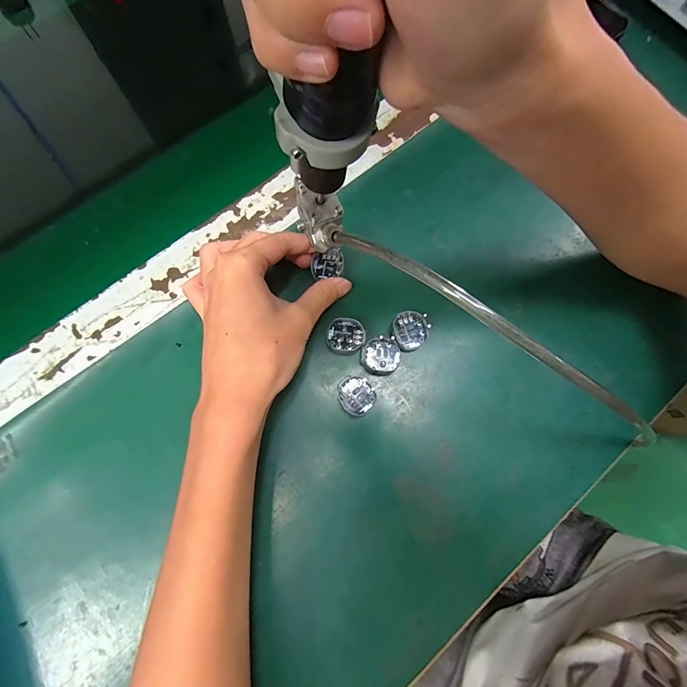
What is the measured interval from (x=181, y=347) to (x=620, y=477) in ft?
4.203

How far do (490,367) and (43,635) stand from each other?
34.1cm

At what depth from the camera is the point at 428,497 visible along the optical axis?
234mm

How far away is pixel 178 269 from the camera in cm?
27.4

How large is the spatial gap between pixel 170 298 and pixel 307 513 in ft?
0.624

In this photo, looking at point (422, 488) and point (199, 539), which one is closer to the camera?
point (199, 539)

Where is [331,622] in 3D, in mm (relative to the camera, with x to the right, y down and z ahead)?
(-8, 177, 218)

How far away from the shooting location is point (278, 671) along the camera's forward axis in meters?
0.211

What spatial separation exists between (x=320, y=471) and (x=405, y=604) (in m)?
0.097

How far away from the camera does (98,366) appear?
0.246m

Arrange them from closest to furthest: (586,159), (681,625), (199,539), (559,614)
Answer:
1. (586,159)
2. (199,539)
3. (681,625)
4. (559,614)

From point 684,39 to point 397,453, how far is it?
47.9 cm

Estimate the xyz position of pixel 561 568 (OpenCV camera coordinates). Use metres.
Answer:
(0.223, 0.231, 0.353)

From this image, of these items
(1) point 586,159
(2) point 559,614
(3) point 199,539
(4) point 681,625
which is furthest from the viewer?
(2) point 559,614

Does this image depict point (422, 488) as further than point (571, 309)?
No

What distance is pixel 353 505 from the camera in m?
0.233

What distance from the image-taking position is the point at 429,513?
0.232 meters

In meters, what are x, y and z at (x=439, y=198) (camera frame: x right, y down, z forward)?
(0.079, -0.119, 0.281)

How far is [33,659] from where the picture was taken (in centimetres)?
21.2

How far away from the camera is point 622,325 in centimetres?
26.6

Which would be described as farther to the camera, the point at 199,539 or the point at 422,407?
the point at 422,407

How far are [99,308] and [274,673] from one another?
0.910ft

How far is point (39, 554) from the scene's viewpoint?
22.5 cm
